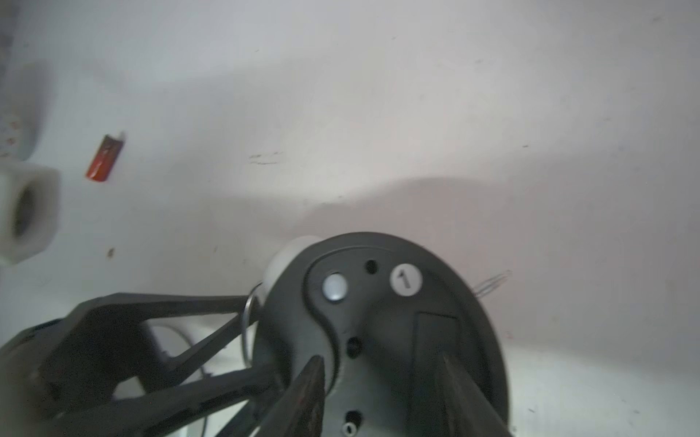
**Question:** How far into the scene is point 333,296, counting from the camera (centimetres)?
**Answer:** Roughly 11.6 centimetres.

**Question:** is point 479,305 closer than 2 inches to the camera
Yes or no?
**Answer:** No.

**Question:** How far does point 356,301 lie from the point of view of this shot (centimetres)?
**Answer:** Roughly 11.3 centimetres.

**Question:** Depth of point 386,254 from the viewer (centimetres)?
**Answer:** Roughly 11.2 centimetres.

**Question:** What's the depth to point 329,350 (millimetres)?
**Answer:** Roughly 113 millimetres.

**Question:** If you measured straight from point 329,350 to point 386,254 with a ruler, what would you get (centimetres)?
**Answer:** Roughly 4.9 centimetres.

